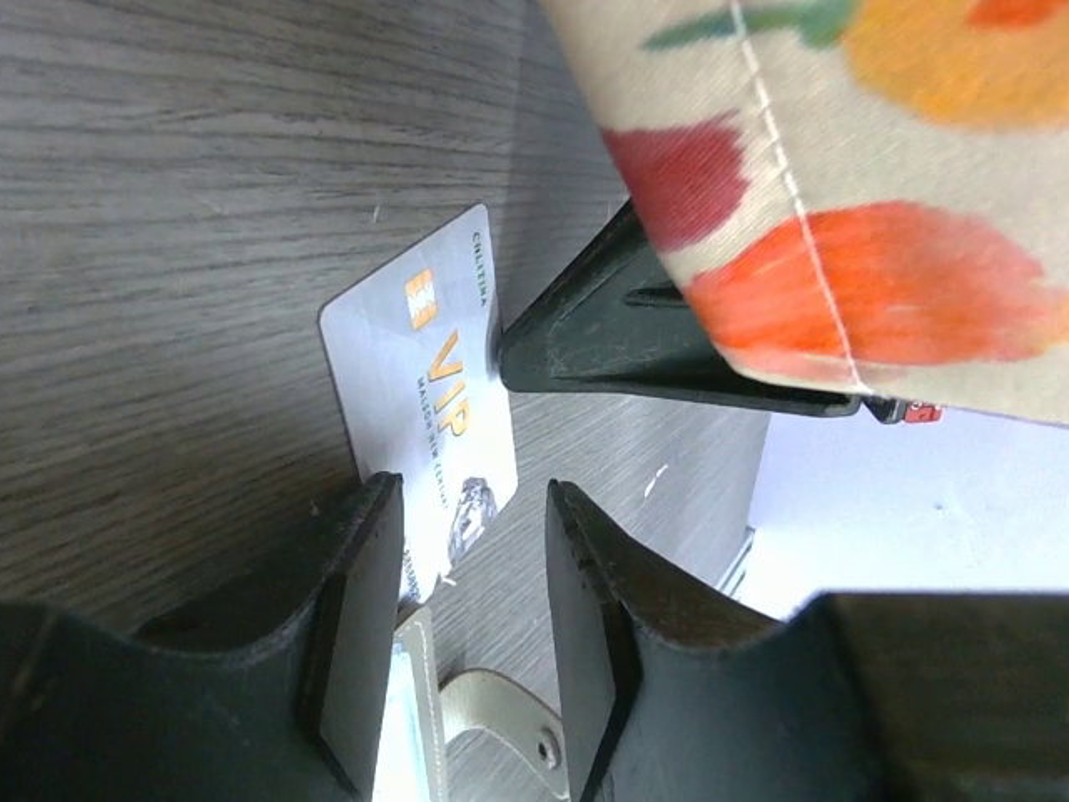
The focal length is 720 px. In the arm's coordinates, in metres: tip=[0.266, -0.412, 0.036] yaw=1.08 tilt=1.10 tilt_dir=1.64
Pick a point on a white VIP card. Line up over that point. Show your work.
White VIP card: at (411, 321)
Where the gripper would land: (402, 472)
Offset right in the picture ~ 0.003 m
Offset up in the picture ~ 0.033 m
Picture right, in the arm's axes = (cos(yaw), sin(yaw)) = (cos(1.08), sin(1.08)) = (0.471, 0.882)
Picture up, in the arm's axes = (-sin(yaw), cos(yaw)) = (-0.882, 0.471)
Move = offset right * picture right + offset up * picture up = 0.003 * (0.471, 0.882) + 0.033 * (-0.882, 0.471) = (-0.028, 0.018) m
New position = tip + move = (0.266, -0.412) + (-0.028, 0.018) = (0.238, -0.394) m
Distance to move = sqrt((-0.028)**2 + 0.018**2) = 0.033 m
Lined up already (within 0.02 m)? 0.033 >= 0.02, so no
